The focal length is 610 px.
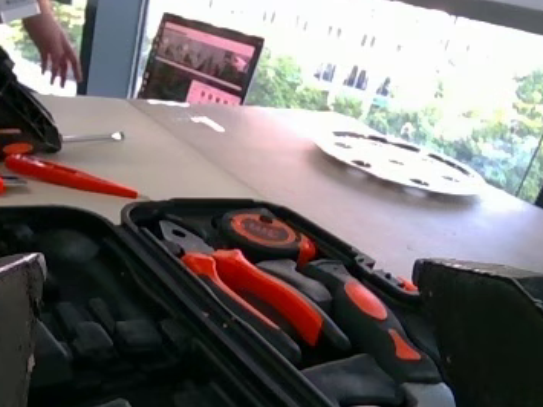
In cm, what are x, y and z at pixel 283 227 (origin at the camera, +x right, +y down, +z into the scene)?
(0.7, 1.6, 41.5)

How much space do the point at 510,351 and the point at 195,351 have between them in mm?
191

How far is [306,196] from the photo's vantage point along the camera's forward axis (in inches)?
23.22

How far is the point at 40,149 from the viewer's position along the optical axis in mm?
499

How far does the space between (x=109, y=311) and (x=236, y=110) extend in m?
0.67

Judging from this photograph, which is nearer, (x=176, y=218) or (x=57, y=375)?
(x=57, y=375)

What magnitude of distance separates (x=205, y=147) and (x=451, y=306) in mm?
591

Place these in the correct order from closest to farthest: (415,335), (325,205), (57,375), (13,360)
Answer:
(13,360) < (57,375) < (415,335) < (325,205)

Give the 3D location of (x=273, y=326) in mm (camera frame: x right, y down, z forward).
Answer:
(0, 57, 278)

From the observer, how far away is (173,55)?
4.219ft

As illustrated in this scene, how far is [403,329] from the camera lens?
31.9 centimetres

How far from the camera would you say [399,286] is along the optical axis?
373 millimetres

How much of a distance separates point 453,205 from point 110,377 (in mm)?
530

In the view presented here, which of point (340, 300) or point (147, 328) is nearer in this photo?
point (147, 328)

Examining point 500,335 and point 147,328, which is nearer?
point 500,335

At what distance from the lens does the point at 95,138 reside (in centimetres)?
58.8

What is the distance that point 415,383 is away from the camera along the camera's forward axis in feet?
0.92

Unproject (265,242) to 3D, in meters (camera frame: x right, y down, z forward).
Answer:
(-0.004, 0.024, 0.380)

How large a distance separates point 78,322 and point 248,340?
0.243 ft

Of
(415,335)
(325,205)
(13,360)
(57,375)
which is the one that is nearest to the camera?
(13,360)

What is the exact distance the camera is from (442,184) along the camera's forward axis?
720 mm

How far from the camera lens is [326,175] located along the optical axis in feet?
2.22

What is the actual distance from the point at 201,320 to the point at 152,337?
25 millimetres
